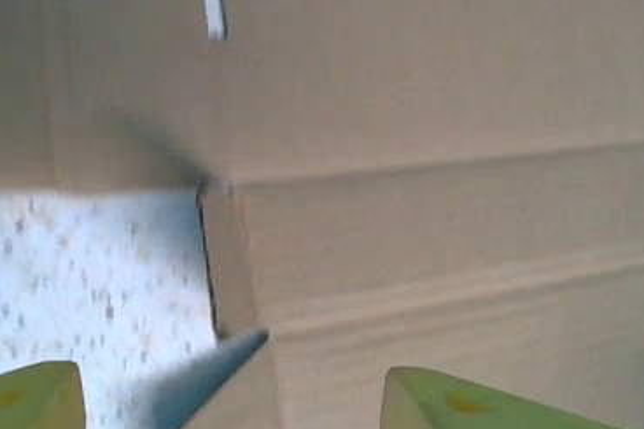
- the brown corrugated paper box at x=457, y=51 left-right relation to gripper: right
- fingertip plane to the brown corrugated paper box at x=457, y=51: 192 millimeters
